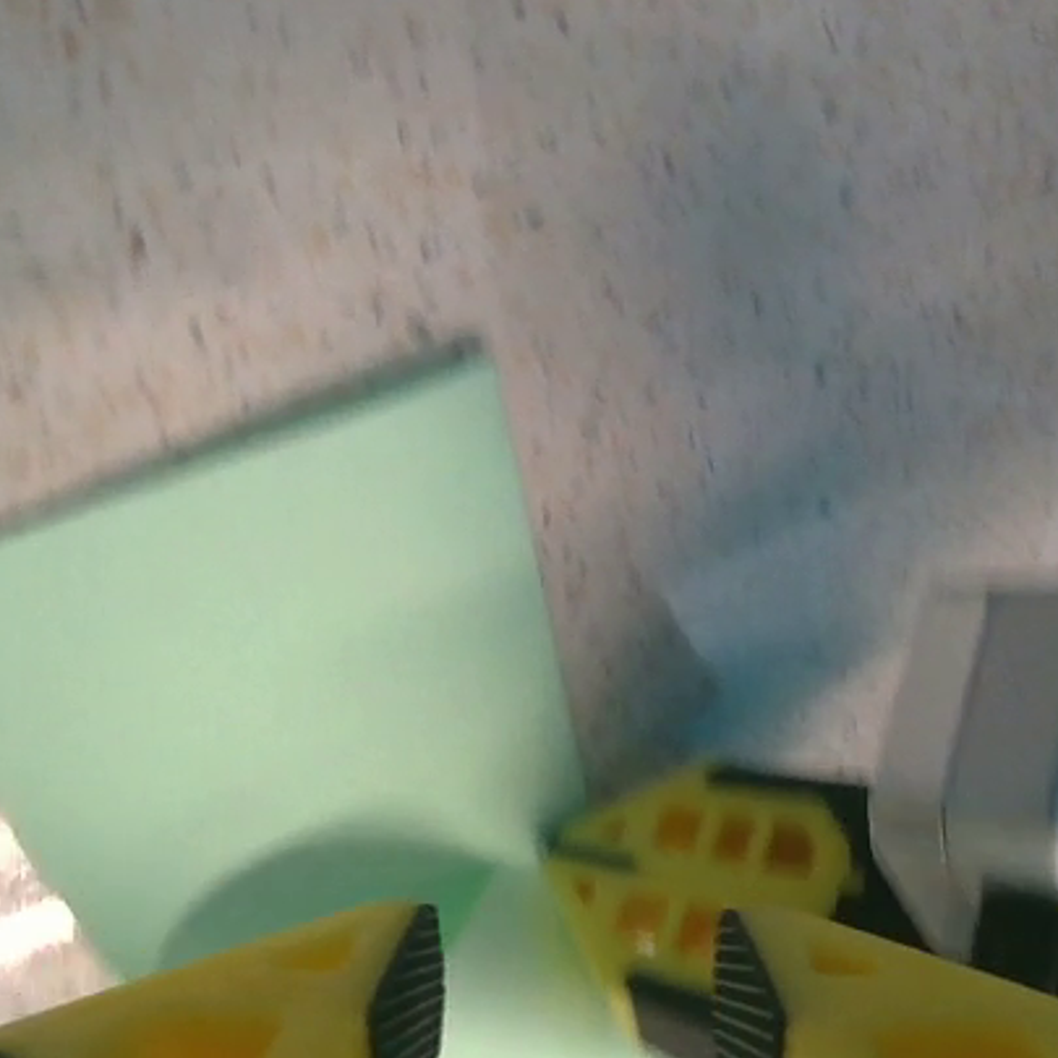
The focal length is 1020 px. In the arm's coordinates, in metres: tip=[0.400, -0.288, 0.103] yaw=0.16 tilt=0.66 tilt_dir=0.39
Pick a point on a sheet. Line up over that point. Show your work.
Sheet: at (254, 683)
Going straight down, the gripper lands at: (239, 644)
Error right in the image ≈ 0.002 m
Error up in the image ≈ -0.007 m
Image right, in the arm's axes = (cos(yaw), sin(yaw)) = (cos(0.16), sin(0.16)) = (0.987, 0.159)
Image up, in the arm's axes = (-sin(yaw), cos(yaw)) = (-0.159, 0.987)
Move = error right * image right + error up * image up = 0.002 * (0.987, 0.159) + (-0.007) * (-0.159, 0.987) = (0.003, -0.007) m
New position = tip + move = (0.400, -0.288) + (0.003, -0.007) = (0.403, -0.295) m
Length of the move = sqrt(0.003^2 + (-0.007)^2) = 0.008 m
Lined up to begin with (within 0.02 m)? 0.008 < 0.02, so yes
